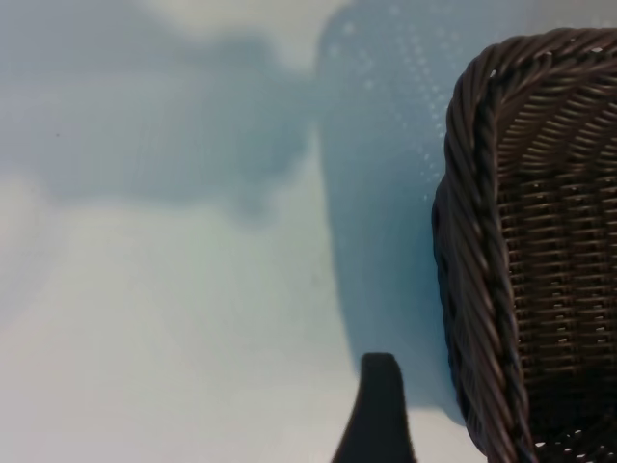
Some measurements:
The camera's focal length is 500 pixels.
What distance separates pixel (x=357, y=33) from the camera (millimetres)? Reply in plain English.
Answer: Measured from the camera, pixel (x=357, y=33) is 279 millimetres away.
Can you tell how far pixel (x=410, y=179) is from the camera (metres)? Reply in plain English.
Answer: Pixel (x=410, y=179) appears at a camera distance of 0.278 metres.
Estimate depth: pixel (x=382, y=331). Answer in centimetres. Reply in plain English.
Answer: The distance from the camera to pixel (x=382, y=331) is 26.6 centimetres.
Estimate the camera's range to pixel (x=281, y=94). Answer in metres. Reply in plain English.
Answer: The distance between the lens and pixel (x=281, y=94) is 0.266 metres.
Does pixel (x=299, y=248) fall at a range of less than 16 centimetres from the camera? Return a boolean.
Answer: False
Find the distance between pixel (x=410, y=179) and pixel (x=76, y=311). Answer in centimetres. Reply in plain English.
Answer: The segment joining pixel (x=410, y=179) and pixel (x=76, y=311) has a length of 18.2 centimetres.
